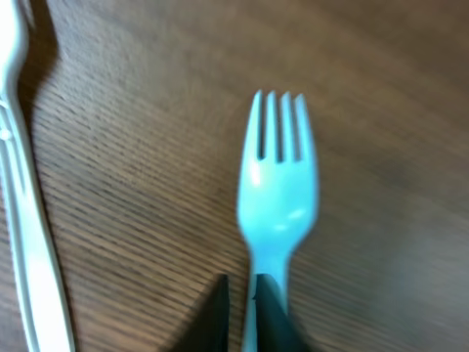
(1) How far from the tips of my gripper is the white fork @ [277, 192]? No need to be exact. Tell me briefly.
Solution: 3 centimetres away.
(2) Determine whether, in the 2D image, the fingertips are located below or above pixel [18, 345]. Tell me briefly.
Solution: In the 2D image, the fingertips are above pixel [18, 345].
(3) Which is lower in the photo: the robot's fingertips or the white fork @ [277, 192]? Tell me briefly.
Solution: In the photo, the robot's fingertips appear lower than the white fork @ [277, 192].
